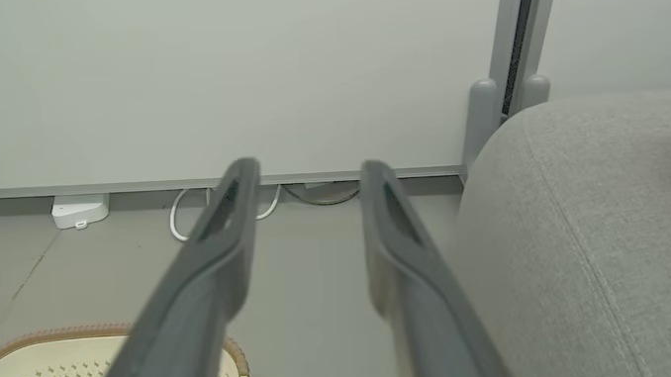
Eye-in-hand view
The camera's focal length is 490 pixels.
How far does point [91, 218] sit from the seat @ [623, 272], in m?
0.840 m

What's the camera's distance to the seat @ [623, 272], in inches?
11.8 in

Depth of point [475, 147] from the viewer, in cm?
79.5 cm

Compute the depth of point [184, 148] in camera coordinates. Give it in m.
0.787 m

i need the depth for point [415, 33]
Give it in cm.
67.5 cm

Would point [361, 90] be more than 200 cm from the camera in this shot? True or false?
false

